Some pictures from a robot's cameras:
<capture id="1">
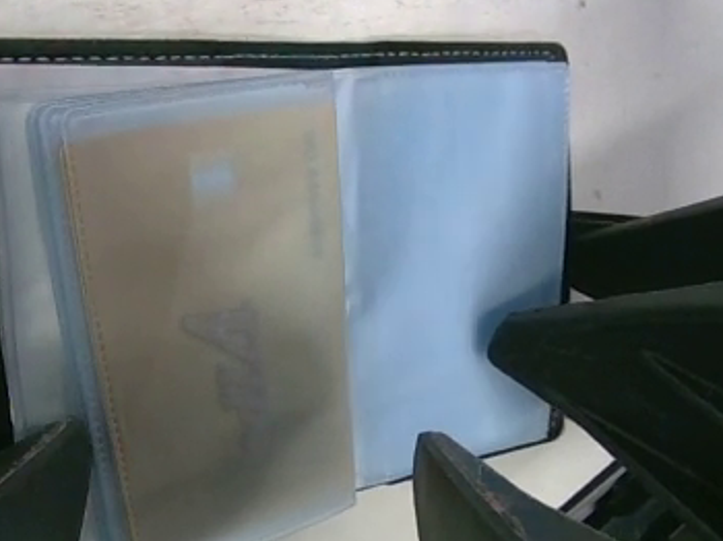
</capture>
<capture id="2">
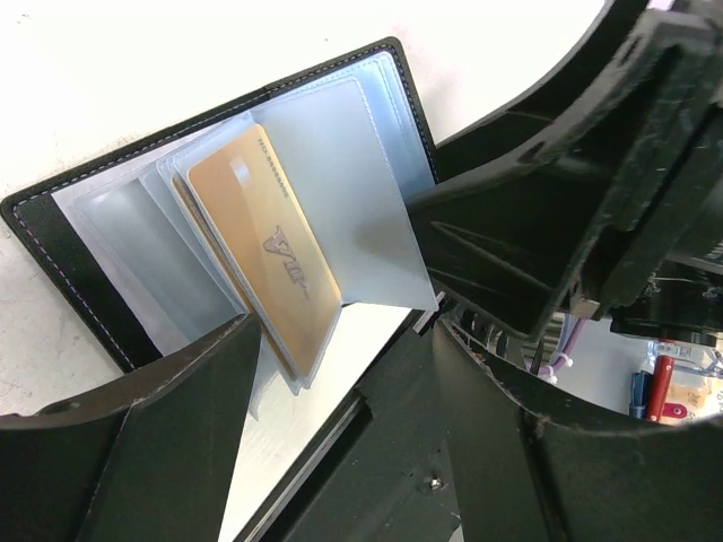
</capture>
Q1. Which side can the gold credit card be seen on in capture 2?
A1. Left.

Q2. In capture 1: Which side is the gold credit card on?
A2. Left.

